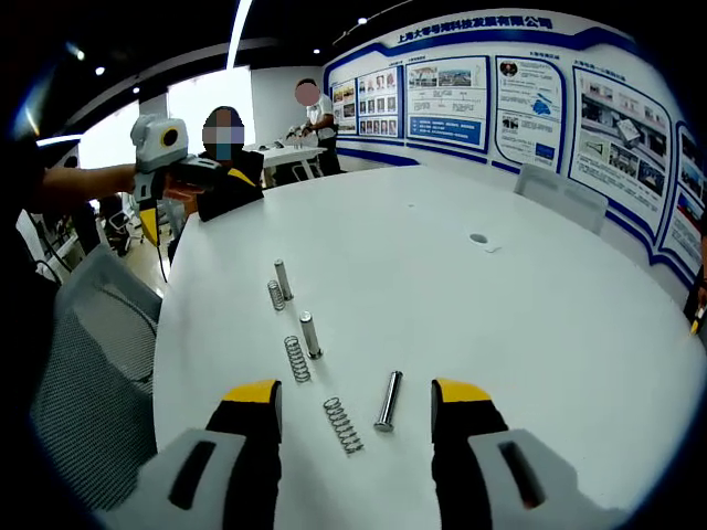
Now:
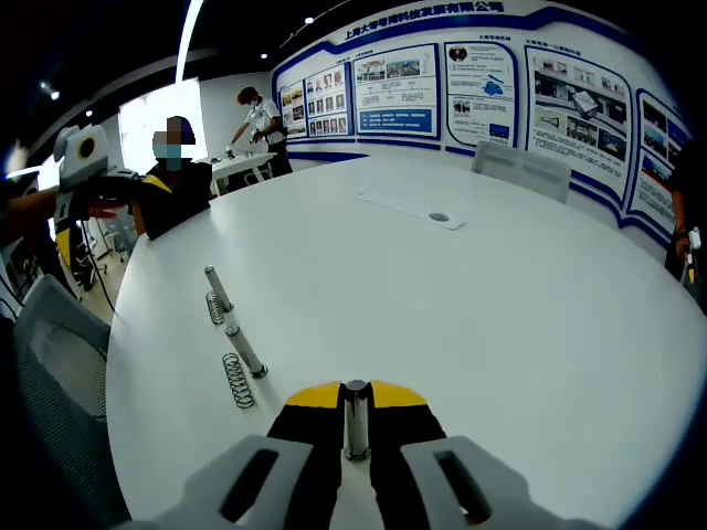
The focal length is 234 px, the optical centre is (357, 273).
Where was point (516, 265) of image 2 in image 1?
[541, 292]
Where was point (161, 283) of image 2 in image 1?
[218, 264]
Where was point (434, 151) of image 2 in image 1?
[481, 164]
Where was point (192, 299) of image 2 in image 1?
[252, 284]
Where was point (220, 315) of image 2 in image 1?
[281, 302]
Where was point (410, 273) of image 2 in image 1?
[449, 287]
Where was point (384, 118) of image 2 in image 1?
[434, 126]
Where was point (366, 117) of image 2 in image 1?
[416, 122]
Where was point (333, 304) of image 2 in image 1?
[383, 305]
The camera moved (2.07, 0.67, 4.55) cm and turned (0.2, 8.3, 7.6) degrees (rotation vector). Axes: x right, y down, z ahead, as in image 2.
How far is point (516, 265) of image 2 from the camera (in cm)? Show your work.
Match in image 1: (541, 292)
Lens distortion: too large to triangulate
Depth ≈ 28.1 cm
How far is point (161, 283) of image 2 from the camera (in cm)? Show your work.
Match in image 1: (218, 264)
Lens distortion: too large to triangulate
Depth ≈ 29.2 cm
